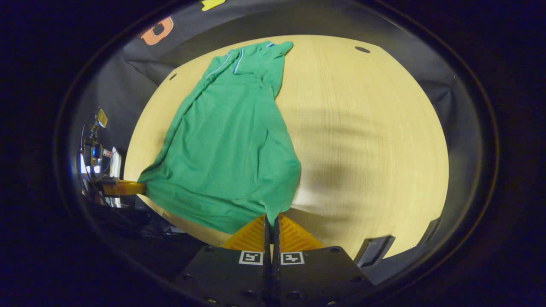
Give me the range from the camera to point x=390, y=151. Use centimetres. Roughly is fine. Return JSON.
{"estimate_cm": 15}
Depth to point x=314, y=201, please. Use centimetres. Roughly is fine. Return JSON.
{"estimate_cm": 16}
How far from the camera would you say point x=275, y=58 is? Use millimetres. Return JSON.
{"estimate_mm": 257}
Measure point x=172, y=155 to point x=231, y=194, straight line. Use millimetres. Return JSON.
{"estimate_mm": 183}
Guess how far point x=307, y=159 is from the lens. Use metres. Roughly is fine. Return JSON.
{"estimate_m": 0.18}
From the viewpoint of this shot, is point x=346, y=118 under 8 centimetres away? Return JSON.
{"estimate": false}
